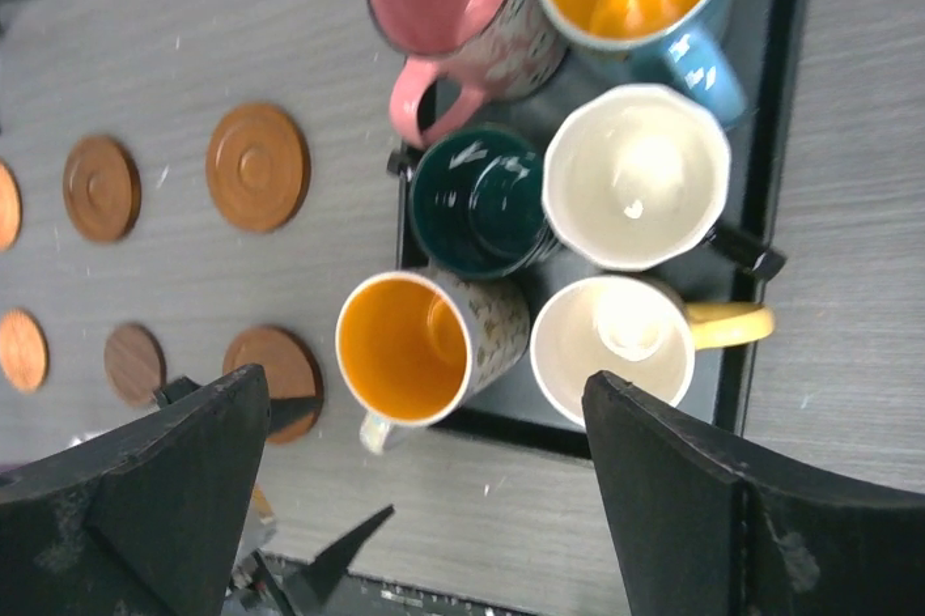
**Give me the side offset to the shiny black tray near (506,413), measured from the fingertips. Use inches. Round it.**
Around 2 in to the right.

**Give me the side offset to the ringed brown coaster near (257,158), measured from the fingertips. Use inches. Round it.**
Around 6 in to the left.

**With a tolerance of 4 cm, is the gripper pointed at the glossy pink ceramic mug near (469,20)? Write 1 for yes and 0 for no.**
1

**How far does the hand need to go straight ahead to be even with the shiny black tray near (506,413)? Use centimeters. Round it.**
About 13 cm, forward only.

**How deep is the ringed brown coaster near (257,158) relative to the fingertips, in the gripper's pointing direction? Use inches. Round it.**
Close to 13 in.

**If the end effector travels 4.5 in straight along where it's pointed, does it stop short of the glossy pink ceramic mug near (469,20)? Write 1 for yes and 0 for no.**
1

